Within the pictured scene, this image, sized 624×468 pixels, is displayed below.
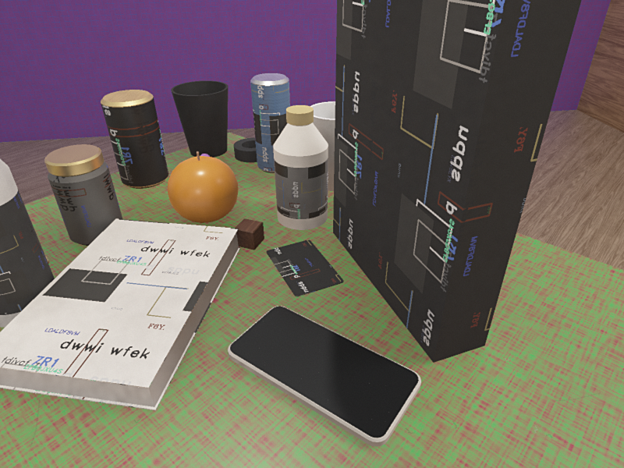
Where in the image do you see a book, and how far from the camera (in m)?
[118,314], 0.382 m

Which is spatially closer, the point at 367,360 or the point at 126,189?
the point at 367,360

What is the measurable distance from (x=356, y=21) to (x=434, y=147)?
143 millimetres

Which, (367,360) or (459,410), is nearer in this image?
(459,410)

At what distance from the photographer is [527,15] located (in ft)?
0.77

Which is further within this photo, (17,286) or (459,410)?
(17,286)

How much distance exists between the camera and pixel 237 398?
342 mm

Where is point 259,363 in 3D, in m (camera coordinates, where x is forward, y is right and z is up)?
(0.360, -0.042, -0.103)

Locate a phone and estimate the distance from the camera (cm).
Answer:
(327, 373), 35.0 cm

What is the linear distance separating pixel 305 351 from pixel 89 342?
6.73 inches

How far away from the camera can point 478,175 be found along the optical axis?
0.915 ft

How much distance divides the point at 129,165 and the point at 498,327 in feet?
1.63

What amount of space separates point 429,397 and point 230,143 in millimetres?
563

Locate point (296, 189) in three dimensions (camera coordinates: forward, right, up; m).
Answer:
(0.512, -0.017, 0.050)

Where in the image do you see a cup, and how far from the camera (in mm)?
(203,115), 678 mm

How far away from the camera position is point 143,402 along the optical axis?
0.33m

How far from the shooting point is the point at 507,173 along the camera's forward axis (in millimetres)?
287

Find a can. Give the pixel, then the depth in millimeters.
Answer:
[136,137], 594 millimeters

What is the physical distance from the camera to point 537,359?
370 millimetres

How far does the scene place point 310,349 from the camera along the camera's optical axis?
0.37 m

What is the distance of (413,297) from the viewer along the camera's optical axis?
37.8 centimetres
